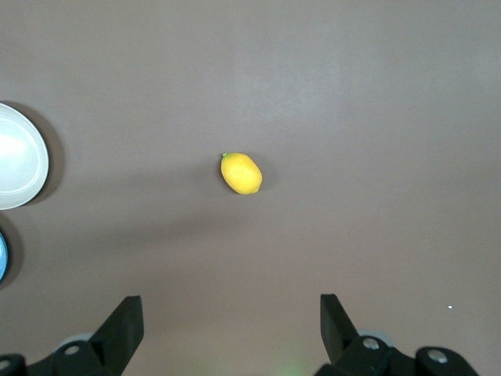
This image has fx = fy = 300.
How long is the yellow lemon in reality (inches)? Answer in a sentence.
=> Taking its longest dimension, the yellow lemon measures about 3.8 inches.
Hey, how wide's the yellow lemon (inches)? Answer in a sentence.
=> The estimated width of the yellow lemon is 2.5 inches.
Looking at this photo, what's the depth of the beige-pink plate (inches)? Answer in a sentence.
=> Along the camera's viewing axis, the beige-pink plate is 22.7 inches out.
